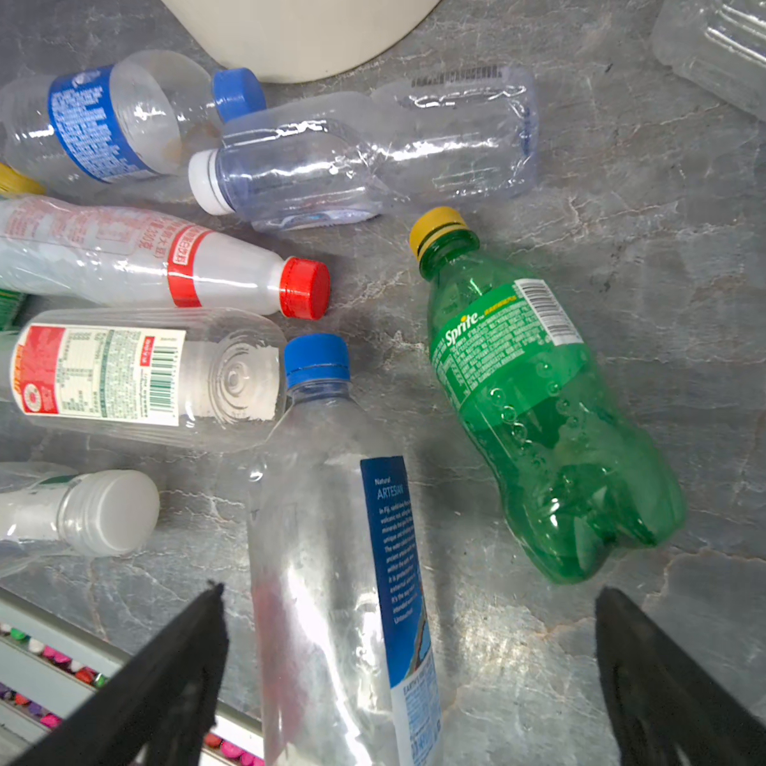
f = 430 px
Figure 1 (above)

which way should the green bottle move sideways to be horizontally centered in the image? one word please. Left
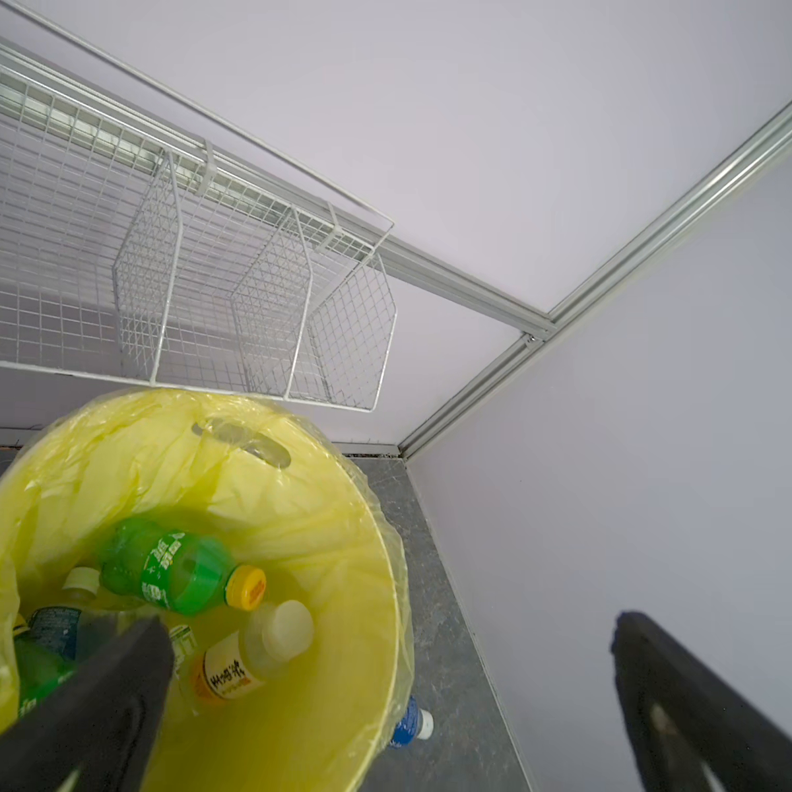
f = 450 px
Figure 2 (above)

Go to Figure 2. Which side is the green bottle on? Left
